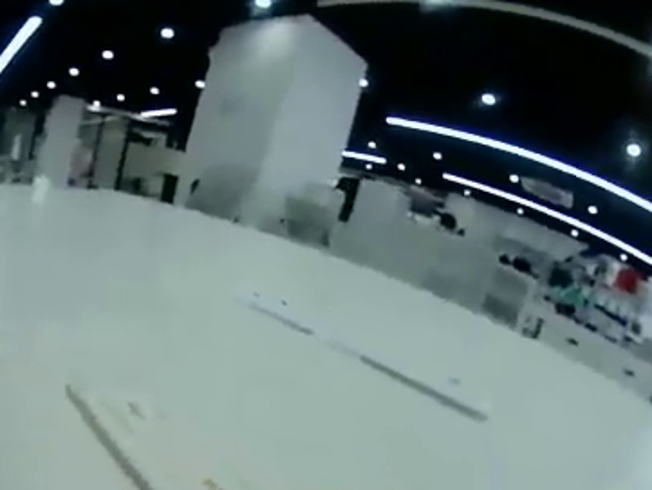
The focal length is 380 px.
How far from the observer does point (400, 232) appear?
1.13 meters

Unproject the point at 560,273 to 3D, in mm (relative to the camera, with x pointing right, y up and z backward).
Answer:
(3929, -236, -5491)

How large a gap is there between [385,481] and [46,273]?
0.33 meters

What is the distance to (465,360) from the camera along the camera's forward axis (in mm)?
407

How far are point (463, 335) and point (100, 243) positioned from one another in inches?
21.46

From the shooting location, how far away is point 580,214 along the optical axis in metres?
5.25

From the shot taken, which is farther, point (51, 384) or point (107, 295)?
point (107, 295)

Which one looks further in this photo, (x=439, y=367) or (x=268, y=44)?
(x=268, y=44)

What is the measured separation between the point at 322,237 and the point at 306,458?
227.9 centimetres

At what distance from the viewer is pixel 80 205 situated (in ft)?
2.71

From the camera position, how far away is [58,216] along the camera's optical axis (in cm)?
61.2

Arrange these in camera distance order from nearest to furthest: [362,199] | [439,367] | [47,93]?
[439,367] < [362,199] < [47,93]

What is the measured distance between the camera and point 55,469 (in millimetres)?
93

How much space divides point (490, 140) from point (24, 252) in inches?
199.46

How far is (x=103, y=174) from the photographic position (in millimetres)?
5094

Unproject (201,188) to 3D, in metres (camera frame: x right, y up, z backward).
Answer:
(-0.596, 0.293, -1.791)

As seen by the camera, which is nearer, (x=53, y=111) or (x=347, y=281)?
(x=347, y=281)

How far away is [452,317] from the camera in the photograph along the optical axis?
0.69m

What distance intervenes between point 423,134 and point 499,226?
6.501ft

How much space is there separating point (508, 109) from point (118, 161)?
5272 millimetres

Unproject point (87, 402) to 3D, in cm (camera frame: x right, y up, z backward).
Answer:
(-11.0, -6.9, -14.0)

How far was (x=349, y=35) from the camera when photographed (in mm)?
3324

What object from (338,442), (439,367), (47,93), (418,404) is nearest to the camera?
(338,442)
